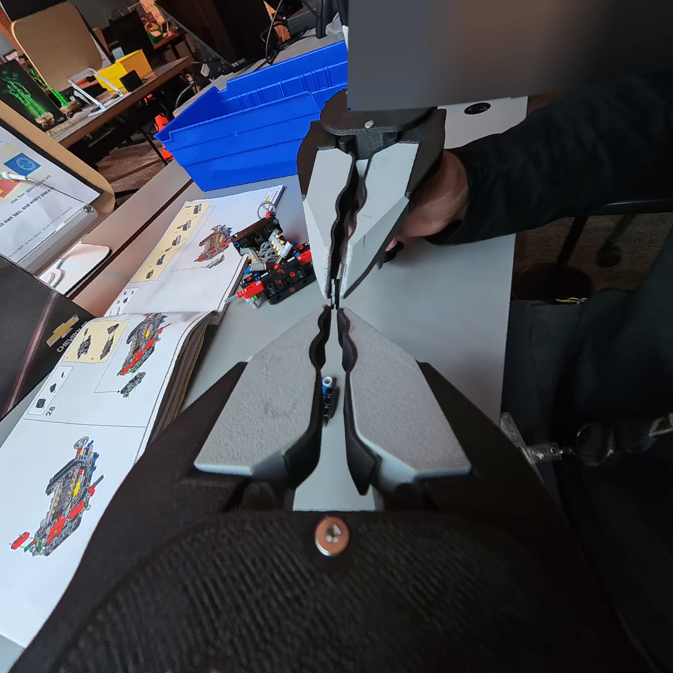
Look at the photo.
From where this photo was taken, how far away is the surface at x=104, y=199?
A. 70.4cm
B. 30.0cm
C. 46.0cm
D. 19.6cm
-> C
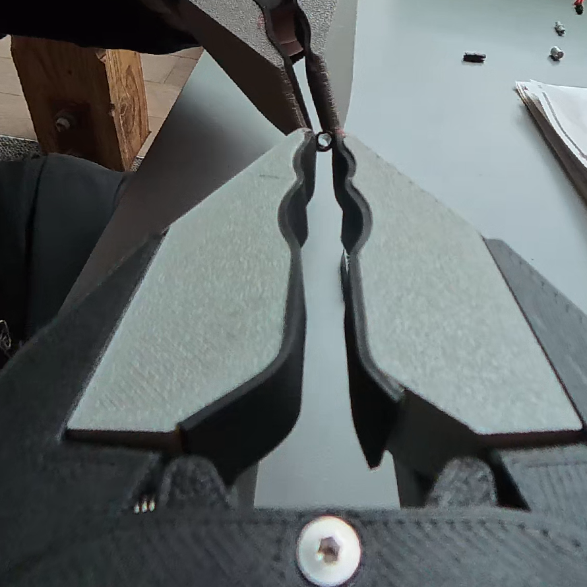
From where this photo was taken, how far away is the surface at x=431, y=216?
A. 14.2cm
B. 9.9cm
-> B
